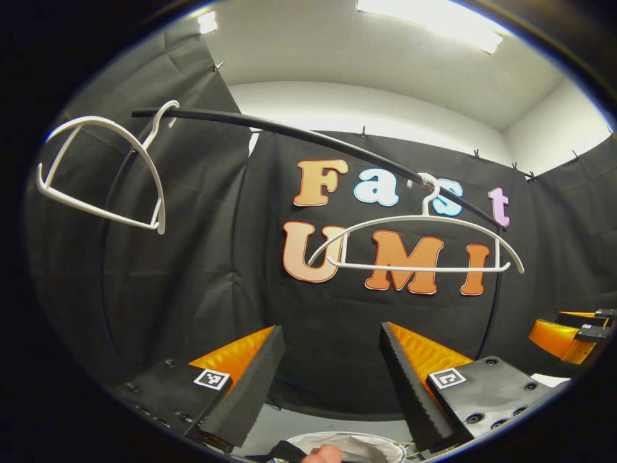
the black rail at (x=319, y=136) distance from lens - 247 mm
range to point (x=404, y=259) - 910 mm
